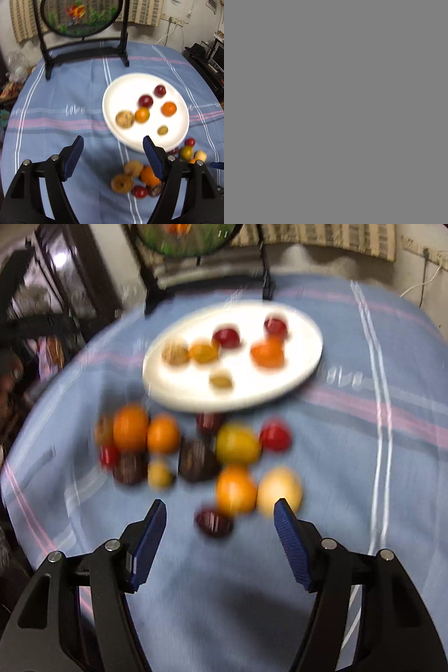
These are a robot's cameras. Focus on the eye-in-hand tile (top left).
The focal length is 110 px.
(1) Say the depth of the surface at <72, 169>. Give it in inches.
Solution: Around 3.0 in.
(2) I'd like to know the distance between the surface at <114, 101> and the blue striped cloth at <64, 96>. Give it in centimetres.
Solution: It comes to 15.9 cm.
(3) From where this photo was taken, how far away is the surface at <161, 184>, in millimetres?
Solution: 171 mm or so.
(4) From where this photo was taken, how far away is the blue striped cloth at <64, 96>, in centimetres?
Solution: Roughly 31.0 cm from the viewpoint.
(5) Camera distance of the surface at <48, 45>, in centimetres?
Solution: Approximately 80.3 cm.
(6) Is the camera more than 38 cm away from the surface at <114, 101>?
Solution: No.
